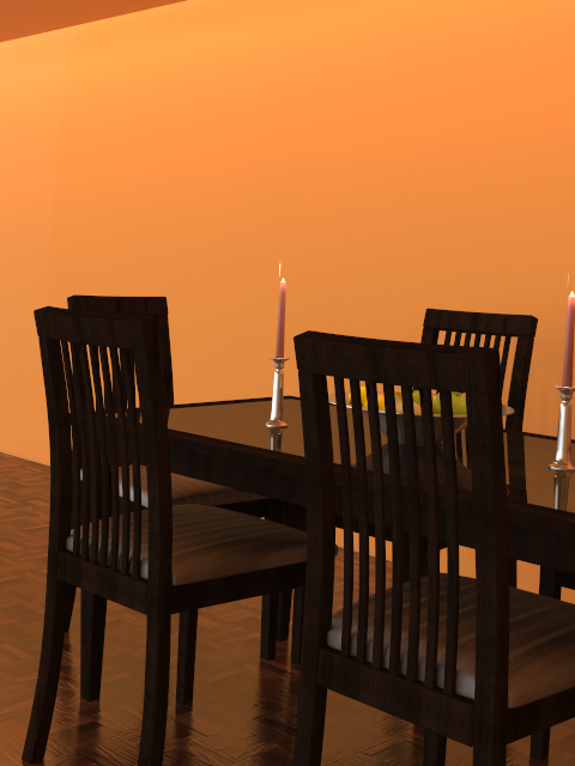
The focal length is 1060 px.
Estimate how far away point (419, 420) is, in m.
1.898
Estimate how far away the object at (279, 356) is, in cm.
206.7
